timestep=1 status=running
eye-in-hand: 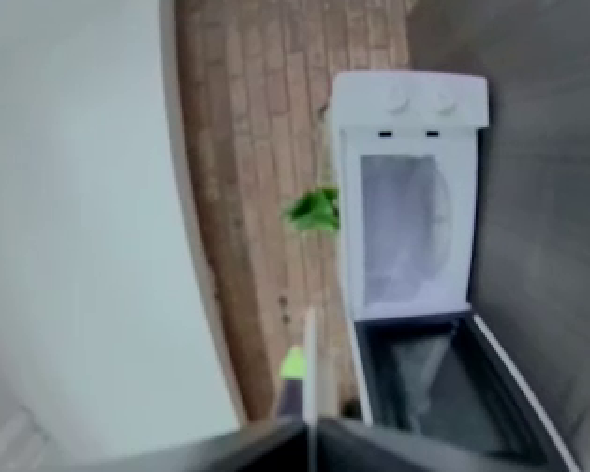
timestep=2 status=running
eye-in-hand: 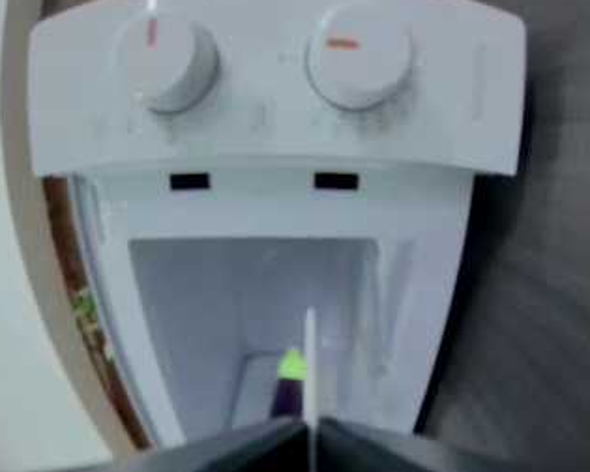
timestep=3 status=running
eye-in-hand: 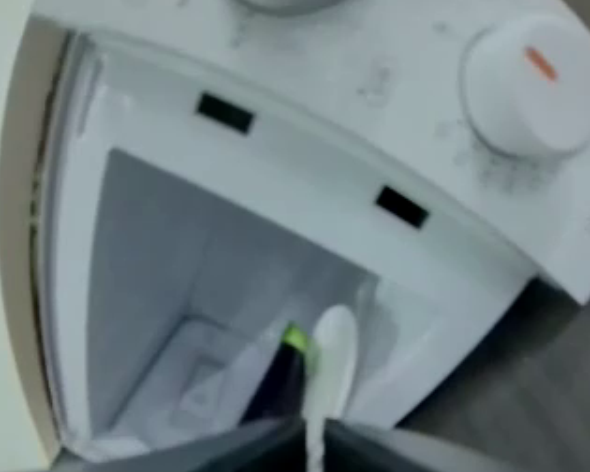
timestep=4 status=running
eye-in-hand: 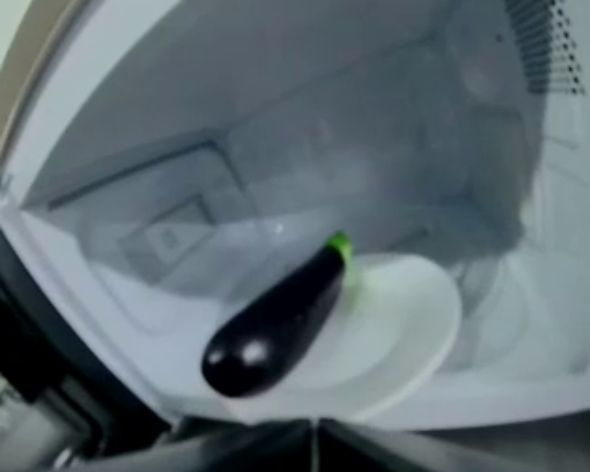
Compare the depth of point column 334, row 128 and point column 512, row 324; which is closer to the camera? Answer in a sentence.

In this photo, of point column 334, row 128 and point column 512, row 324, the one closer to the camera is point column 512, row 324.

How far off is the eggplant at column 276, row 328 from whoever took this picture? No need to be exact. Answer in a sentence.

In camera coordinates, the eggplant at column 276, row 328 has a depth of 0.14 m.

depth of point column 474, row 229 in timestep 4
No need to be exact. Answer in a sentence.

Point column 474, row 229 in timestep 4 appears at a camera distance of 0.21 m.

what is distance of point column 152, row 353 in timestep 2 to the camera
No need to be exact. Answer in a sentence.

Relative to the camera, point column 152, row 353 in timestep 2 sits at a depth of 0.18 m.

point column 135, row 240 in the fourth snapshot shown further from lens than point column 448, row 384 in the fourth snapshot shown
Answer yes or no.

yes

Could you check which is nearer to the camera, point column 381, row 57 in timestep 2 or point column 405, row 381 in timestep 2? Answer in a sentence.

Comparing how far point column 381, row 57 in timestep 2 and point column 405, row 381 in timestep 2 are from the camera, the nearer is point column 381, row 57 in timestep 2.

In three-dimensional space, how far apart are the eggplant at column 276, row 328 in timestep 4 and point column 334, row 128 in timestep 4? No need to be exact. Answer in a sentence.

As the crow flies, the eggplant at column 276, row 328 in timestep 4 to point column 334, row 128 in timestep 4 is 0.26 m.

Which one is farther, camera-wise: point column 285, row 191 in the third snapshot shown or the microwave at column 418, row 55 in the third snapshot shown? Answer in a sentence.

Between point column 285, row 191 in the third snapshot shown and the microwave at column 418, row 55 in the third snapshot shown, the object deeper in the scene is point column 285, row 191 in the third snapshot shown.

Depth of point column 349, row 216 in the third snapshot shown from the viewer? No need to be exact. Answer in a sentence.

Looking through the camera, point column 349, row 216 in the third snapshot shown is about 0.11 m away.

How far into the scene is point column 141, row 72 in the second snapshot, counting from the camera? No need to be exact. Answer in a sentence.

The distance from the camera to point column 141, row 72 in the second snapshot is 0.09 m.

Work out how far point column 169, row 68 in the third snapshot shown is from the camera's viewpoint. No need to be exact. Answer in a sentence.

Relative to the camera, point column 169, row 68 in the third snapshot shown sits at a depth of 0.10 m.

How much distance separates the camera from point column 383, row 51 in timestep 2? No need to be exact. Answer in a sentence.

The depth of point column 383, row 51 in timestep 2 is 0.09 m.

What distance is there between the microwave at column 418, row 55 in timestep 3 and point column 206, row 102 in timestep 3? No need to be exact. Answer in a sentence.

The microwave at column 418, row 55 in timestep 3 and point column 206, row 102 in timestep 3 are 0.08 m apart.

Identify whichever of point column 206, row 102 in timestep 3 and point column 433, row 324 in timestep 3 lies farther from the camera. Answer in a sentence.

Ranking point column 206, row 102 in timestep 3 and point column 433, row 324 in timestep 3 by depth, the farther comes out as point column 433, row 324 in timestep 3.

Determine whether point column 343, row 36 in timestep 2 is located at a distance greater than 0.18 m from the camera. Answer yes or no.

no

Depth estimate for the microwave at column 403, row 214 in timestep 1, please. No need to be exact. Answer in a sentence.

The microwave at column 403, row 214 in timestep 1 sits 0.71 m from the camera.

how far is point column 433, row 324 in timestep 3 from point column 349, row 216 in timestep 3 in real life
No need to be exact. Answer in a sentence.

The actual distance between point column 349, row 216 in timestep 3 and point column 433, row 324 in timestep 3 is close to 0.07 m.

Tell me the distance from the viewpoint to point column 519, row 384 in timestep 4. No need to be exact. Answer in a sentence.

The camera's distance to point column 519, row 384 in timestep 4 comes out to 0.09 m.

